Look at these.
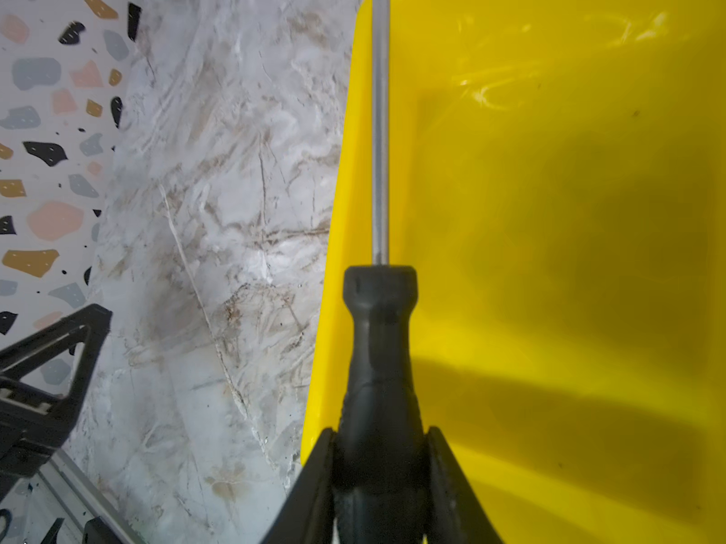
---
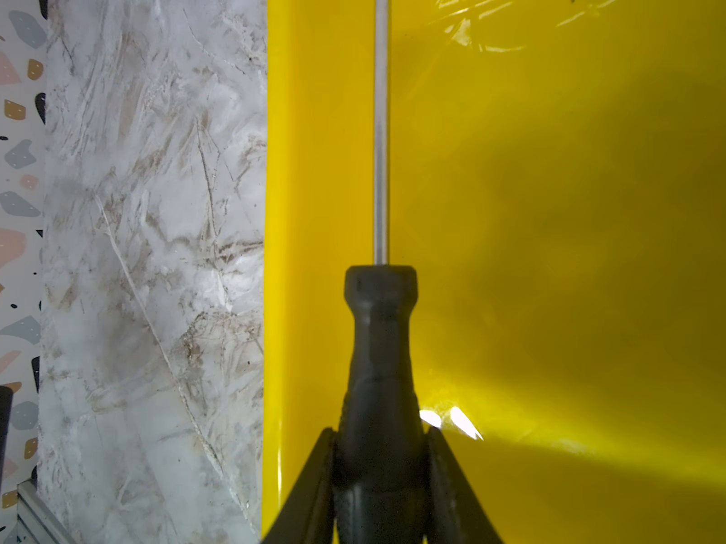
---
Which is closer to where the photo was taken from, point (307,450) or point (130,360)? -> point (307,450)
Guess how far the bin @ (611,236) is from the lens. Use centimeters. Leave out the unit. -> 10.5
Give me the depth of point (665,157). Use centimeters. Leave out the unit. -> 9.7
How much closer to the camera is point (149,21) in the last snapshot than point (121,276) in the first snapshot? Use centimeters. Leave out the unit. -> 15.1
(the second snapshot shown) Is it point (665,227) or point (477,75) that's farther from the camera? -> point (477,75)
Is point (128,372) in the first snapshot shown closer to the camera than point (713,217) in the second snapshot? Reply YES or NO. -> NO
